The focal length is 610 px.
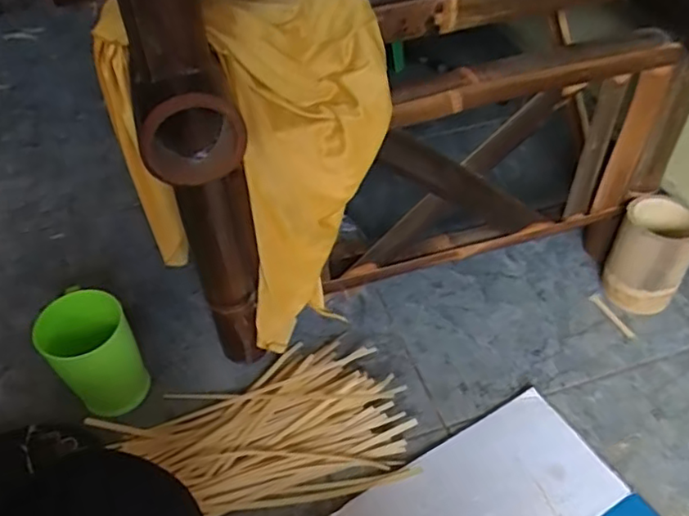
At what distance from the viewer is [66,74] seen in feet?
3.877

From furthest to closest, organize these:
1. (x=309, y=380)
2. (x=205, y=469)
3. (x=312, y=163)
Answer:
(x=309, y=380)
(x=205, y=469)
(x=312, y=163)

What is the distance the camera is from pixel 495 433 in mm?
653

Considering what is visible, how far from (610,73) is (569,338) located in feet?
1.029

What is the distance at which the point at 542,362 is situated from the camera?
72.8cm

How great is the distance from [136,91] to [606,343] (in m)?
0.592

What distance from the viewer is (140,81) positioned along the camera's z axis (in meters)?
0.488

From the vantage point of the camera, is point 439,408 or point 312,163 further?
point 439,408

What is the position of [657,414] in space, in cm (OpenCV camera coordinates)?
(34.6, 17.3, 67.6)

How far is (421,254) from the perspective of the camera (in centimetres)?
71.4

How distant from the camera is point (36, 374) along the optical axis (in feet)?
2.417

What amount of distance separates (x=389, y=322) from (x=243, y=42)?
38.4 centimetres

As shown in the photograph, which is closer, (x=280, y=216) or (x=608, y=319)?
(x=280, y=216)

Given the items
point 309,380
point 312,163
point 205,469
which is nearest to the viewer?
point 312,163

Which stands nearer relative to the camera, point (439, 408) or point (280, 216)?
point (280, 216)

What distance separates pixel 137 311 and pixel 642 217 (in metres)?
0.648

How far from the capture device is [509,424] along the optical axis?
0.664m

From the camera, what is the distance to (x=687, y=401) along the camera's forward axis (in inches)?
27.01

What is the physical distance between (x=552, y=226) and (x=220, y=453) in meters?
0.461

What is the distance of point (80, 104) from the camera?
1132 millimetres

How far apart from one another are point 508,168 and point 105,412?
0.684m

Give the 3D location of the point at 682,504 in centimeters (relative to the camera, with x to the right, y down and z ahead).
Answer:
(33.5, 24.5, 60.0)

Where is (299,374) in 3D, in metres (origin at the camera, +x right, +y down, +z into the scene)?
(-0.052, 0.135, 0.705)
